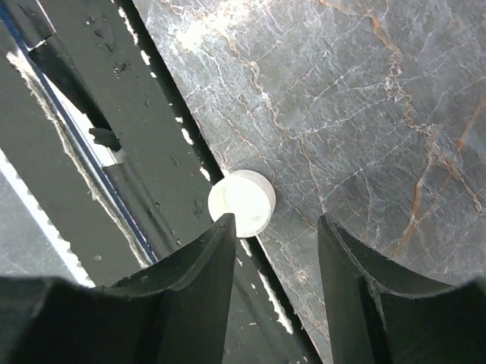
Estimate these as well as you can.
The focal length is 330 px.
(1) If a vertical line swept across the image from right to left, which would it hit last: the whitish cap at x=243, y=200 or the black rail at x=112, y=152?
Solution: the black rail
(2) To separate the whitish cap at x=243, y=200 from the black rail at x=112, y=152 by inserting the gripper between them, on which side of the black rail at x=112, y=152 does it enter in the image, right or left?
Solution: right
